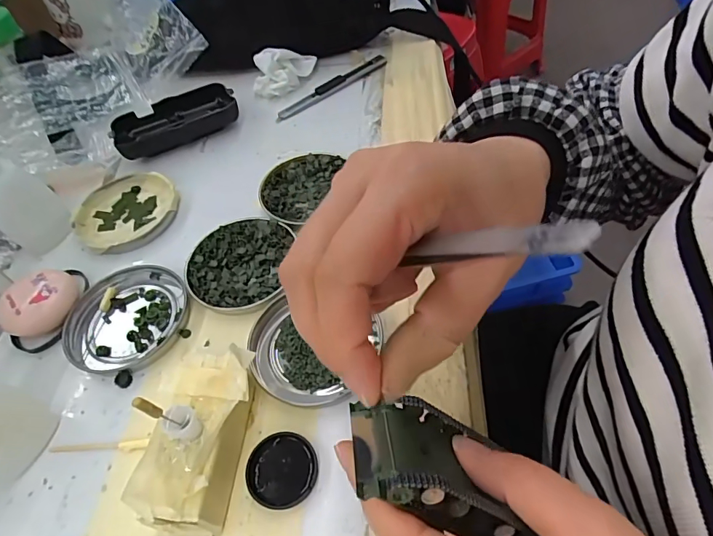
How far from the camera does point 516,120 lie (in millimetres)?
228

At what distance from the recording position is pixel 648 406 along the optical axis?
0.200 m

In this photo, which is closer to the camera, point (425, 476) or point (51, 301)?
point (425, 476)

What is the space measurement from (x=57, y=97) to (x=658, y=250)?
0.507m

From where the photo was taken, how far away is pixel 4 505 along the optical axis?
0.238 m

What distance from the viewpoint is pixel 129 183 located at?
38.3 centimetres

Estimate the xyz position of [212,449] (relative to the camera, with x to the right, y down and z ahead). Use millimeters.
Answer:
(-68, 86, 212)

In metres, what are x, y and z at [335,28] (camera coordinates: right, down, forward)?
(-0.022, -0.253, 0.474)

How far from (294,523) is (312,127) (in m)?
0.321

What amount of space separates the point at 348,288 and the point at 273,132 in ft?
1.064

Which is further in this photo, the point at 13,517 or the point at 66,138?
the point at 66,138

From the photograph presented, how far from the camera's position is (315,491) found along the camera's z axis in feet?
0.737

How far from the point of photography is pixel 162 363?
0.921ft

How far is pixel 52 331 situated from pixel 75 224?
0.316 ft

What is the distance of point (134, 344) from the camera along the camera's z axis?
0.943 ft

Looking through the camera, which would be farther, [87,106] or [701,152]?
[87,106]

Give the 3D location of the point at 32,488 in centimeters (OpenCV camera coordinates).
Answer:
(-17.5, 11.9, 24.2)

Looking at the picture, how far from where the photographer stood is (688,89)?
0.763ft

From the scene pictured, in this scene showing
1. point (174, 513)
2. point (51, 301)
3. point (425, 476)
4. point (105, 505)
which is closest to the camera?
point (425, 476)

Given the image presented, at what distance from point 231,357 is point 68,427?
11.4 cm

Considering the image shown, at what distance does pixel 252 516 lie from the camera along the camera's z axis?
22.2 centimetres

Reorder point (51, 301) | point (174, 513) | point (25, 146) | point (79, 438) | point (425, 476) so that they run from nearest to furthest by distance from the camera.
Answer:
point (425, 476), point (174, 513), point (79, 438), point (51, 301), point (25, 146)

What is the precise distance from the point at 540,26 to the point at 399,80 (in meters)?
1.727
